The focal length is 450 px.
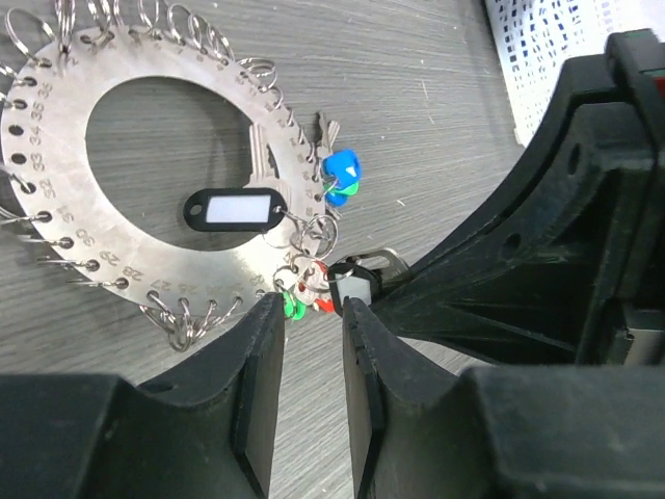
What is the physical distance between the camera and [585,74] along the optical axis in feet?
0.392

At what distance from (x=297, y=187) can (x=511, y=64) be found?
382mm

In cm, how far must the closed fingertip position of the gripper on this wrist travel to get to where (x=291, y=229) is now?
6.8

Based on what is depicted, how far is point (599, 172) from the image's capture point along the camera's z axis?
0.323ft

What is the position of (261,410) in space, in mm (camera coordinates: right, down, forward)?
(-15, 35, 96)

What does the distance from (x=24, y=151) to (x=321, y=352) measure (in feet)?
0.590

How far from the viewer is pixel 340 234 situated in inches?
11.41

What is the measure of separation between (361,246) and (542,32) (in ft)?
1.055

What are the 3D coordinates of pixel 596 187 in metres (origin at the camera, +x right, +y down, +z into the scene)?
(0.059, -0.014, 0.101)

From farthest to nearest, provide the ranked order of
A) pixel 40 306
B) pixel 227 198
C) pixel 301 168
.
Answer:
1. pixel 301 168
2. pixel 227 198
3. pixel 40 306

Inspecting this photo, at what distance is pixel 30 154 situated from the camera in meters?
0.162

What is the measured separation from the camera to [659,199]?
3.90 inches

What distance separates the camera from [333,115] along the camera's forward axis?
297 mm

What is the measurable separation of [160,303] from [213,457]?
0.121 meters

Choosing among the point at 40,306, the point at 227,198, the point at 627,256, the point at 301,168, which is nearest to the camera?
the point at 627,256

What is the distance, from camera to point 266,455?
4.30 inches

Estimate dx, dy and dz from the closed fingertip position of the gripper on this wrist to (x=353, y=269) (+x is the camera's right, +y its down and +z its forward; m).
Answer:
(0.015, -0.011, 0.027)

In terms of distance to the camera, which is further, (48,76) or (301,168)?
(301,168)

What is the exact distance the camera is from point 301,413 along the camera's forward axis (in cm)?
25.2

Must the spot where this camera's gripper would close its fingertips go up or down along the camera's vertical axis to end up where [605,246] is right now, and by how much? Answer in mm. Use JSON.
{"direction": "up", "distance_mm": 19}

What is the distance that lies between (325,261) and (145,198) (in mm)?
116

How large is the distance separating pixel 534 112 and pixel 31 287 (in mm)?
495

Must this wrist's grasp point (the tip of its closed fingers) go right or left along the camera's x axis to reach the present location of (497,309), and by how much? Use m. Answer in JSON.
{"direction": "right", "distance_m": 0.065}

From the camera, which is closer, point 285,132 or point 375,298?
point 375,298

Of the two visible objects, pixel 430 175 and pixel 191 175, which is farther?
pixel 430 175

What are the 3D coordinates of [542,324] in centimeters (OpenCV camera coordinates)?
(7.1, 2.5, 15.3)

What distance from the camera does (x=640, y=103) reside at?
0.339 ft
